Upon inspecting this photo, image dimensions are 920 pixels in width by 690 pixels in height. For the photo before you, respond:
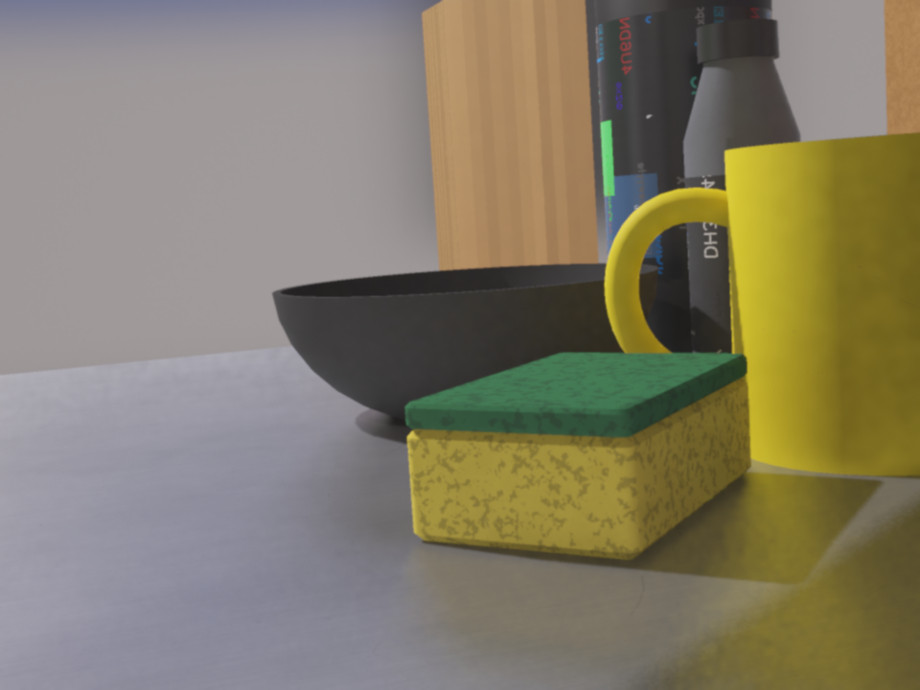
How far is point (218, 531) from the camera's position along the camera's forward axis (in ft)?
0.989

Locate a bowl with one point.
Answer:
(447,329)

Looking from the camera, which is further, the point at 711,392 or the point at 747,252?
the point at 747,252

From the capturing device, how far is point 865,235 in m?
0.307

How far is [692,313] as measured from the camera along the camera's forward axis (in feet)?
1.522

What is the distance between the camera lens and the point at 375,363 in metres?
0.402

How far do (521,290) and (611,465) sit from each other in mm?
141

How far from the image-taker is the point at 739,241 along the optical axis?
33.8cm

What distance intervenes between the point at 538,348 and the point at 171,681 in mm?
213

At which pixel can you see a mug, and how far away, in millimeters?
(809,296), 317 millimeters

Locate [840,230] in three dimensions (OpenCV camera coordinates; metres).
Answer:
(0.098, -0.029, 0.310)

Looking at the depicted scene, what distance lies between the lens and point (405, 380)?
40.3 cm

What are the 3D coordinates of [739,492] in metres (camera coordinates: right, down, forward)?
(0.071, 0.037, 0.306)

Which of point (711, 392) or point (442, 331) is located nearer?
point (711, 392)

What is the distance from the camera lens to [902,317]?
307 mm

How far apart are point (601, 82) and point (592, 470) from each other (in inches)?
12.15

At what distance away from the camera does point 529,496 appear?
26.3 cm

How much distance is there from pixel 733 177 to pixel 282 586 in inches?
6.80

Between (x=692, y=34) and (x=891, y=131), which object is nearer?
(x=692, y=34)
